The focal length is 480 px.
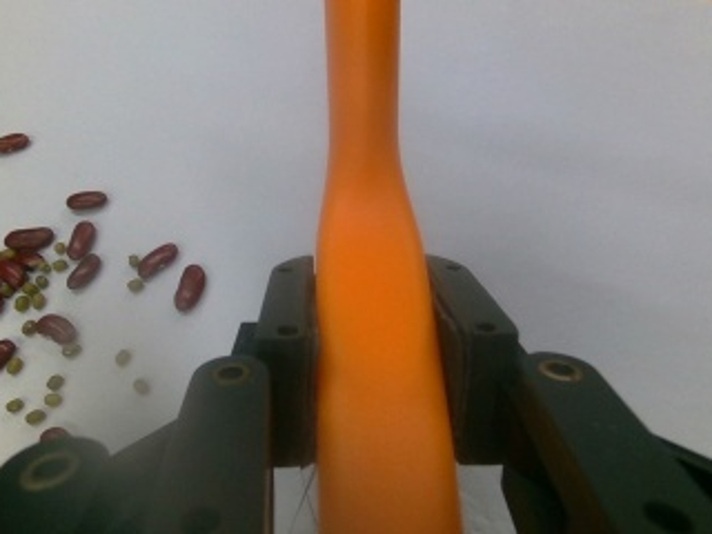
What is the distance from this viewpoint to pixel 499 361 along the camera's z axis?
0.077m

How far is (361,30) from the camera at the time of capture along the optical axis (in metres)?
0.084

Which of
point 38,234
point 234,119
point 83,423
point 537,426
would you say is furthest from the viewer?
point 234,119

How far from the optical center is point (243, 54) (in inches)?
8.59

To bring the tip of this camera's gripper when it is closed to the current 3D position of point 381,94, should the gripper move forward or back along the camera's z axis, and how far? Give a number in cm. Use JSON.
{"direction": "back", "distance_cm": 2.5}

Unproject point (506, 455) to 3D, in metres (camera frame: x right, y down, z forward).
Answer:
(0.023, 0.029, 0.076)

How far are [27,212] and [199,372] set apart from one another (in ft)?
0.517

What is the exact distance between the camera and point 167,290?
0.165 meters

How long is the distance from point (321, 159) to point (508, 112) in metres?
0.078

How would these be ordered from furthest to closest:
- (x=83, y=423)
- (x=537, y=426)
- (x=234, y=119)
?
(x=234, y=119)
(x=83, y=423)
(x=537, y=426)

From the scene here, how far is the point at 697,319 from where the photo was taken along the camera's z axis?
16.0 centimetres

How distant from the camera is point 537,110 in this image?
0.200m

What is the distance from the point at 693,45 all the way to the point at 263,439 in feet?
0.816

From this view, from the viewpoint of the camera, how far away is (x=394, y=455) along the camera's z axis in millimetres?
74

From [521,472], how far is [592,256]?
11.9 centimetres

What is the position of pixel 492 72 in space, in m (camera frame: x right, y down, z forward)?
(0.058, -0.083, 0.210)

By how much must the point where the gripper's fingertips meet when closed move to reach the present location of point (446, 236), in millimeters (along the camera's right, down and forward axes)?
(31, -19, 62)

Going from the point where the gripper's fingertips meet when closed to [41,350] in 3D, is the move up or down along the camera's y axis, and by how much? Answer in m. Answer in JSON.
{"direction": "down", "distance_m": 0.020}

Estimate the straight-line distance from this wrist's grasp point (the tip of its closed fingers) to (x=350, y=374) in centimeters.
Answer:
3.4

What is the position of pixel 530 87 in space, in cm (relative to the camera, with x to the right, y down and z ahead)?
(7.2, -7.4, 20.6)

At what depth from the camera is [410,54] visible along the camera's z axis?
8.51 inches

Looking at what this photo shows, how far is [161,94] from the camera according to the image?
20.8 cm

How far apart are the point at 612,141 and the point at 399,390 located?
0.161 meters

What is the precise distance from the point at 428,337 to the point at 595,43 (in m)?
0.194

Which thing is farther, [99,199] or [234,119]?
[234,119]

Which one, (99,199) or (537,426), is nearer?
(537,426)
